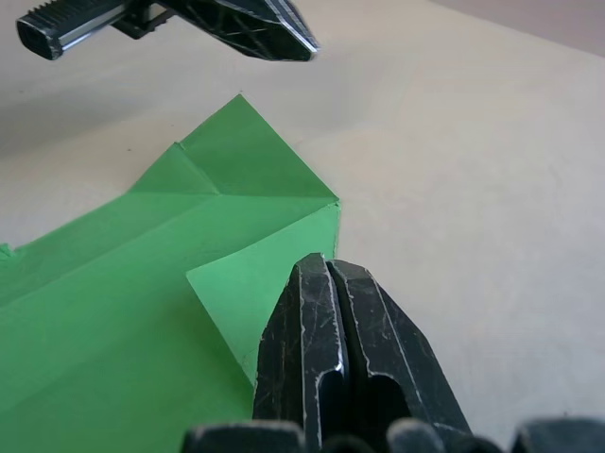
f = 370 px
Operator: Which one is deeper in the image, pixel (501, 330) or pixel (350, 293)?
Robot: pixel (501, 330)
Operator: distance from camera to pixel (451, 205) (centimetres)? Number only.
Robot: 16.3
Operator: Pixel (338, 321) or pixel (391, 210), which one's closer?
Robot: pixel (338, 321)
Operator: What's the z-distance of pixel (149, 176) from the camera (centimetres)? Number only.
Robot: 18.7
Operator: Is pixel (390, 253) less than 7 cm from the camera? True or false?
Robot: False.
